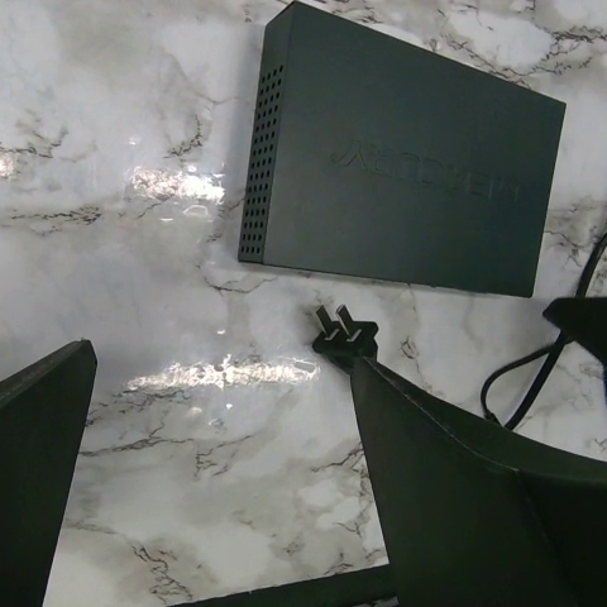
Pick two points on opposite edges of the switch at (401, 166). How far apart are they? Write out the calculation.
Physical size ≈ 9.8 cm
Edges: (385, 280), (418, 47)
Apparent size = √((418 − 385)² + (280 − 47)²) = 235 px
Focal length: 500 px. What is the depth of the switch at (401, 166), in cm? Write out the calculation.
Distance = focal length × physical size / apparent size = 500 × 9.8 / 235 = 20.9 cm
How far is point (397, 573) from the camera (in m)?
0.107
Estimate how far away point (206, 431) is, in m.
0.219
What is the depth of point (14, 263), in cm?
17.9
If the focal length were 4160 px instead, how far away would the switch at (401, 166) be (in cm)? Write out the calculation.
Distance = focal length × physical size / apparent size = 4160 × 9.8 / 235 = 173.5 cm
